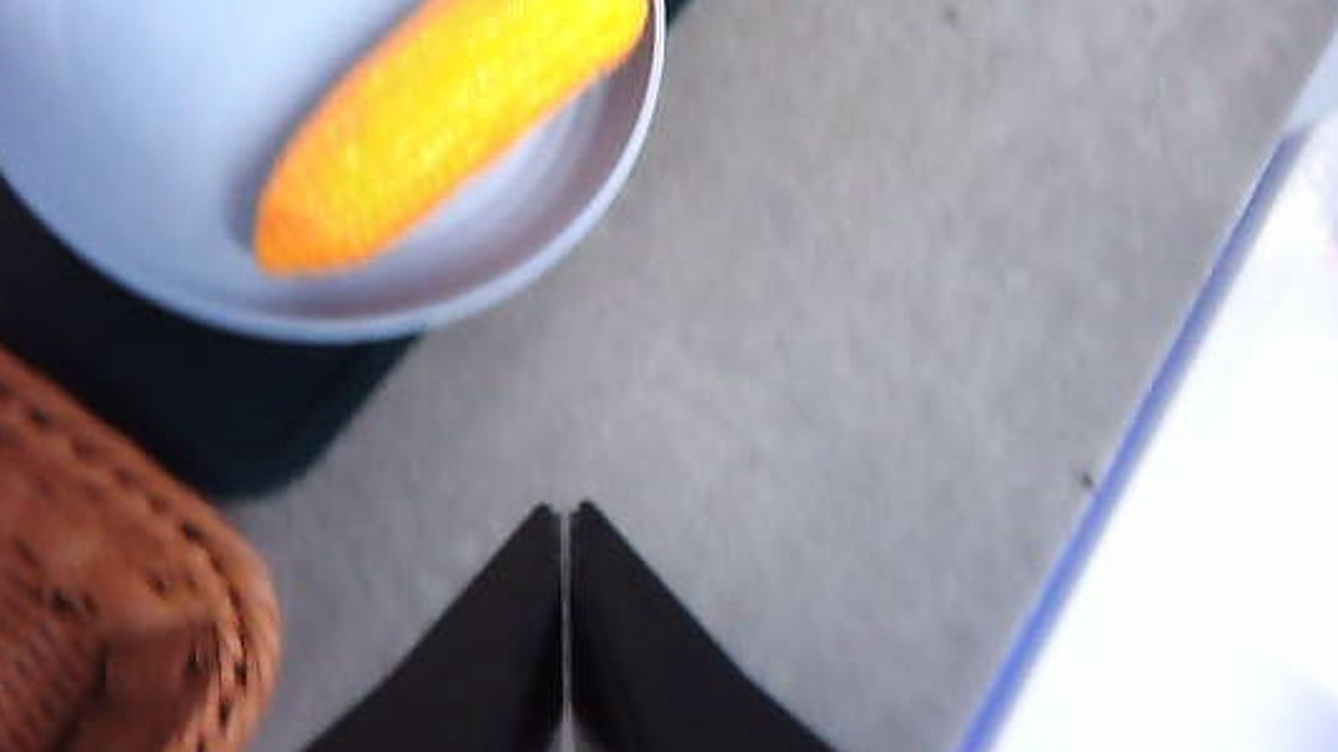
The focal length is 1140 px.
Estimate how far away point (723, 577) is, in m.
0.350
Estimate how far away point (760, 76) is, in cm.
39.2
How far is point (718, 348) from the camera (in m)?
0.366
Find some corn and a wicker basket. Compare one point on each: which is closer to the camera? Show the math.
Corn: pixel (544, 13), depth ≈ 33.2 cm
Wicker basket: pixel (13, 642), depth ≈ 29.6 cm
Compare the depths: 29.6 < 33.2
Closer to the camera: wicker basket
